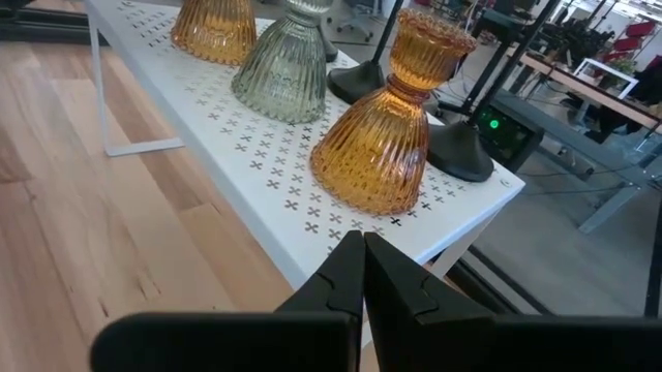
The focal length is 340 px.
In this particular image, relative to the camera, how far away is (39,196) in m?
0.29

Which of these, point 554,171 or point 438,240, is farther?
point 554,171

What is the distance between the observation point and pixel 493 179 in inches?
10.23

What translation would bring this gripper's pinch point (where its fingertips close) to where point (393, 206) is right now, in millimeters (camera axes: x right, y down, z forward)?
(22, -9, 70)

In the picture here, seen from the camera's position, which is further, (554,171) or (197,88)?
(554,171)

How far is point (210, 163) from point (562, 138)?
112.54 inches

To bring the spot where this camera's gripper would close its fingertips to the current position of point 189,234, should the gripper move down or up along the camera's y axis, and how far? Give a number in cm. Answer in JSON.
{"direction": "down", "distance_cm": 2.5}

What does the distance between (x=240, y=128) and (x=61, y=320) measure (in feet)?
0.60

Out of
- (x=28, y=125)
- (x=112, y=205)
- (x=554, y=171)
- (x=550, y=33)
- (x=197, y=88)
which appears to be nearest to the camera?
(x=197, y=88)

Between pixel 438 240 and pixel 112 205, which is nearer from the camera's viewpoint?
pixel 438 240

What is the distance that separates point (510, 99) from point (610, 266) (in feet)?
4.42

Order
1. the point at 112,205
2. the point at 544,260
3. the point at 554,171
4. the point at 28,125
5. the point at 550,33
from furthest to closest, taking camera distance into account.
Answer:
the point at 554,171
the point at 550,33
the point at 544,260
the point at 28,125
the point at 112,205

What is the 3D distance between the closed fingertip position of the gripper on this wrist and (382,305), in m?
0.03

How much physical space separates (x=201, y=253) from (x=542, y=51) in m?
3.29

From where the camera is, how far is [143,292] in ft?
0.85

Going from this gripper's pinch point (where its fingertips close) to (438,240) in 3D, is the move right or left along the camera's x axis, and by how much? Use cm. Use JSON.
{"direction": "right", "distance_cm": 4.6}

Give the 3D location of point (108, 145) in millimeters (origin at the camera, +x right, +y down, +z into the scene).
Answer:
(-241, -46, 361)

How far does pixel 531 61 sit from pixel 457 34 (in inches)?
116.55

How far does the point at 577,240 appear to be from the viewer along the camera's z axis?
92.34 inches

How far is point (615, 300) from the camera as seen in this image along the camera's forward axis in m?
1.95

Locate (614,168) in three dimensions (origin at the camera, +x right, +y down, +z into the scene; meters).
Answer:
(1.945, -0.131, 2.309)

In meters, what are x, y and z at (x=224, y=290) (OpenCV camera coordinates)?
(-0.090, 0.087, 0.284)

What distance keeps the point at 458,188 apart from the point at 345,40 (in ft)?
13.47

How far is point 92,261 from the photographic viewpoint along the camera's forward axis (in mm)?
264

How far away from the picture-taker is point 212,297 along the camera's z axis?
0.28 meters

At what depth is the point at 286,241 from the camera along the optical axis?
14.2 centimetres

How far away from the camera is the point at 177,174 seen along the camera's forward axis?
0.37 meters
